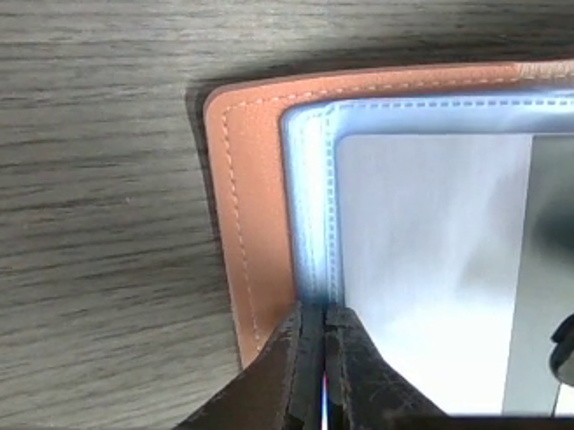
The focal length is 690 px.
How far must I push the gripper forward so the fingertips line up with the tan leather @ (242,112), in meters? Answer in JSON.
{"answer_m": 0.016}
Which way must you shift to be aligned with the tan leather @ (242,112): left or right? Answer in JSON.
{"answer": "left"}
